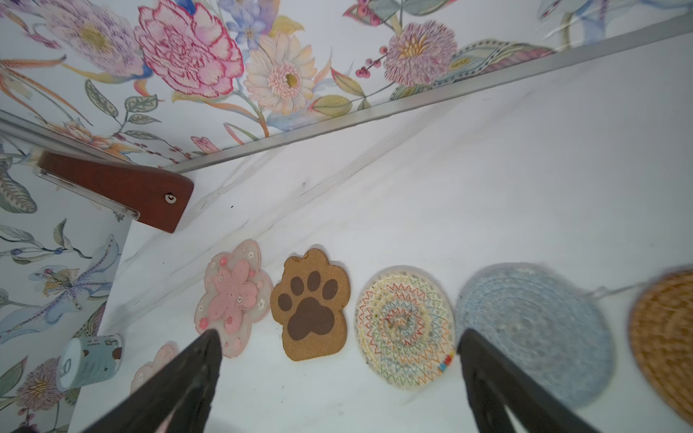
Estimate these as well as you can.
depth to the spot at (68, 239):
54.4 centimetres
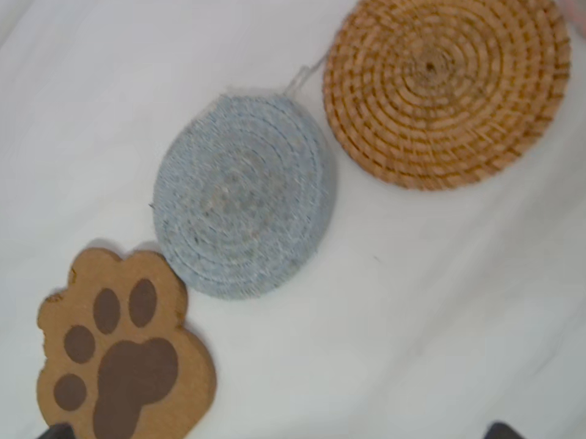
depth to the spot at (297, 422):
20.1 centimetres
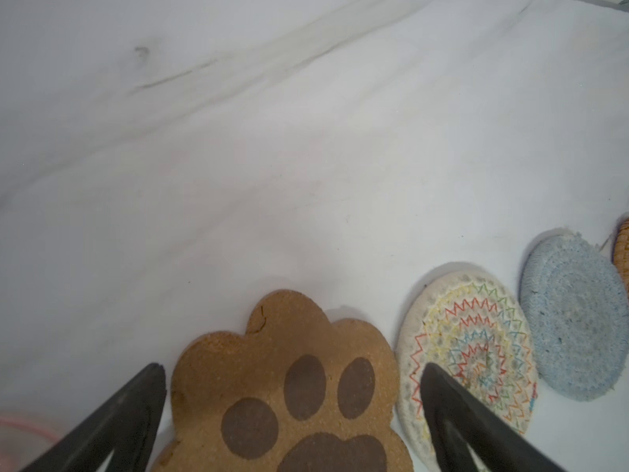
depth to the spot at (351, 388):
12.7 centimetres
